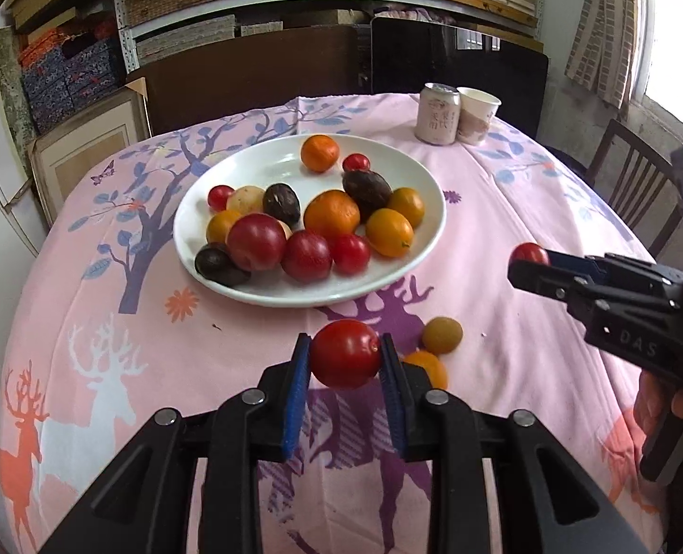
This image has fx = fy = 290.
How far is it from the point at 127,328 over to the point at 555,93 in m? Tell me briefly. That's roughly 1.828 m.
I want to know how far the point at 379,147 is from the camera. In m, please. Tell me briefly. Approximately 0.320 m.
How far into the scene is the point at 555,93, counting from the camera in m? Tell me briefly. It's roughly 0.978 m from the lens.
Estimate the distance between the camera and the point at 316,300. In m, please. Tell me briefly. Its depth is about 0.179 m.
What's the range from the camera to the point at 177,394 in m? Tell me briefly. Somewhere near 0.171 m.
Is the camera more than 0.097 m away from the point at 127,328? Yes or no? yes
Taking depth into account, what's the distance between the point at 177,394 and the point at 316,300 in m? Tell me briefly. About 0.123 m.
